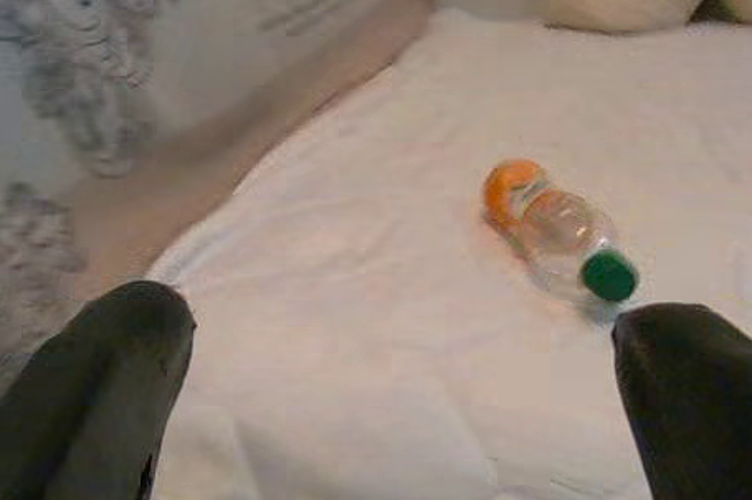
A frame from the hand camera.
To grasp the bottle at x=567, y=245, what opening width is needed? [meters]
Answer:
around 0.062 meters
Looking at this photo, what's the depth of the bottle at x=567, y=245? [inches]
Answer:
around 18.6 inches
